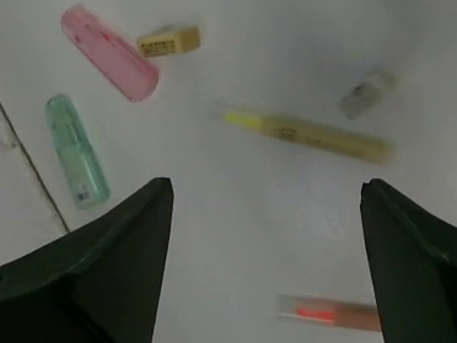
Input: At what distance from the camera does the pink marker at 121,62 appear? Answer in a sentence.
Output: The camera sees the pink marker at 121,62 at a depth of 322 mm.
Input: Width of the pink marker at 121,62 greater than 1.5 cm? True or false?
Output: True.
